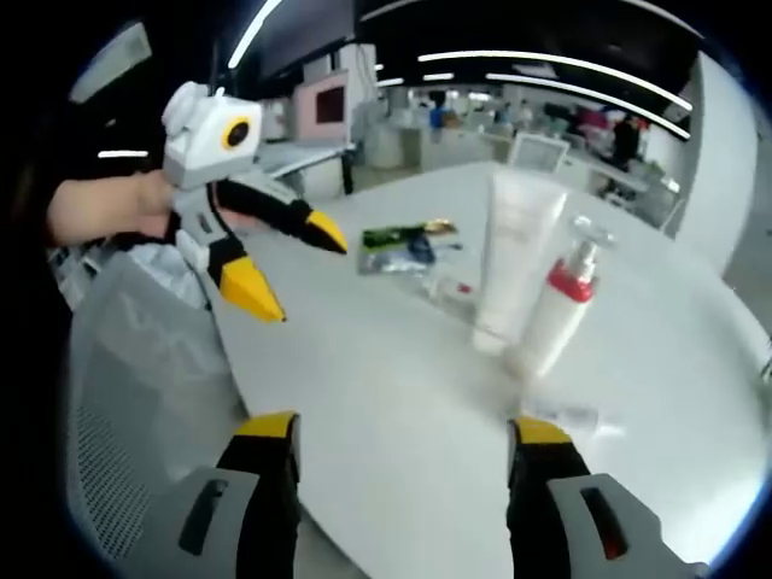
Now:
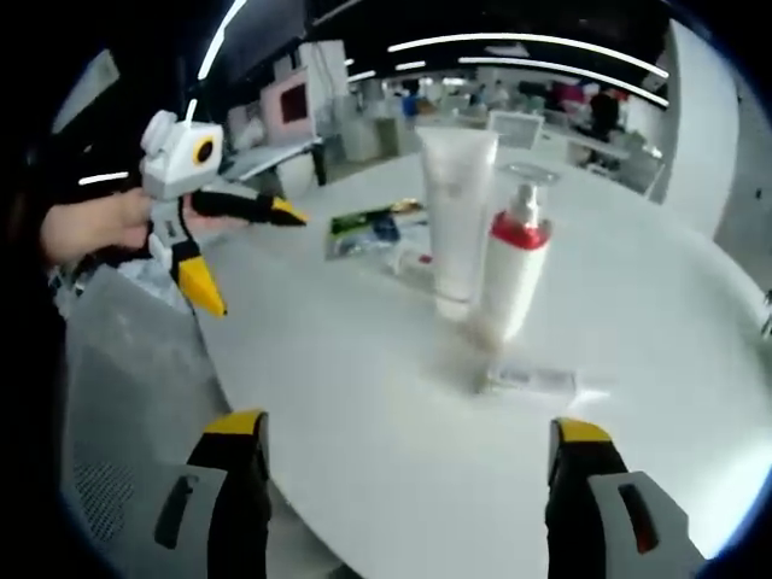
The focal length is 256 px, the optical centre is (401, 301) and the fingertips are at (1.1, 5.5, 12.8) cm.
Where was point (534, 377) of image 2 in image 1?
[562, 413]
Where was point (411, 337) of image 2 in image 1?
[447, 365]
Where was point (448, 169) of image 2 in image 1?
[515, 216]
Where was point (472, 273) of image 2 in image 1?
[517, 312]
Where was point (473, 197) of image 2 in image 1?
[534, 245]
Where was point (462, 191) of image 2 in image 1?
[526, 238]
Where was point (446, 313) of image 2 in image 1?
[482, 344]
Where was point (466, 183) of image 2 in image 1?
[530, 232]
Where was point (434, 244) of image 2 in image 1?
[486, 281]
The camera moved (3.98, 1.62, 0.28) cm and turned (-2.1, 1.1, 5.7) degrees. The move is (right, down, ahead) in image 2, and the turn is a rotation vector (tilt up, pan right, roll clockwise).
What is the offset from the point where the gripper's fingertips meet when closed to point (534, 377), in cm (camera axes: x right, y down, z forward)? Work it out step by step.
Same point in image 1: (562, 413)
Lens distortion: too large to triangulate
Depth by eye ≈ 18.4 cm
Right of the camera ≈ 10.9 cm
Down from the camera ≈ 6.2 cm
Offset = (right, down, depth) − fingertips = (10.9, 6.2, 18.4) − (1.1, 5.5, 12.8) = (9.8, 0.7, 5.6) cm
Between the fingers? no
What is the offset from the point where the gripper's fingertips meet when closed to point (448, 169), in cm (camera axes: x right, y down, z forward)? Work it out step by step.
Same point in image 1: (515, 216)
Lens distortion: too large to triangulate
Depth by eye ≈ 16.5 cm
Right of the camera ≈ 3.3 cm
Down from the camera ≈ -9.5 cm
Offset = (right, down, depth) − fingertips = (3.3, -9.5, 16.5) − (1.1, 5.5, 12.8) = (2.2, -15.0, 3.7) cm
Between the fingers? no
